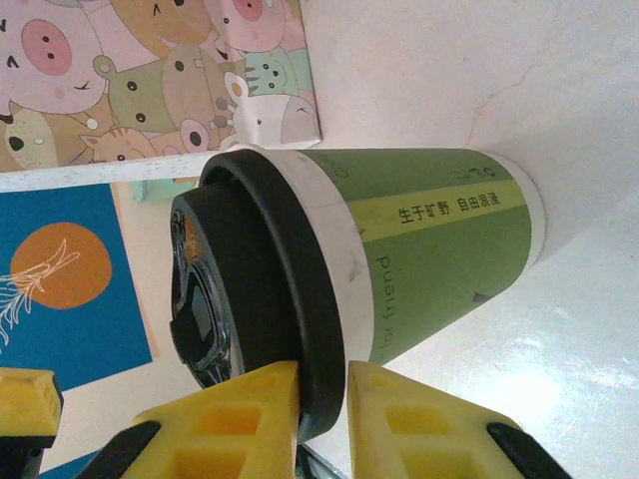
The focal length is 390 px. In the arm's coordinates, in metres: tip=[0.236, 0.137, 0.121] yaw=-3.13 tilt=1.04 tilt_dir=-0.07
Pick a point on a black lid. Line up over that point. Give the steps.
Black lid: pixel (254, 298)
Spot straight below the gripper: (399, 348)
Gap right in the image ≈ -0.009 m
Gap up in the image ≈ 0.021 m
Image right, in the arm's axes = (cos(yaw), sin(yaw)) = (cos(-3.13), sin(-3.13)) = (-1.000, -0.012)
Image up, in the arm's axes = (-sin(yaw), cos(yaw)) = (0.012, -1.000)
Move = gap right × image right + gap up × image up = -0.009 × (-1.000, -0.012) + 0.021 × (0.012, -1.000) = (0.009, -0.021) m
Goal = tip + move = (0.236, 0.137) + (0.009, -0.021) = (0.245, 0.116) m
Distance to move = √(0.009² + (-0.021)²) = 0.023 m
Lined up to begin with (within 0.02 m)? 0.023 ≥ 0.02, so no
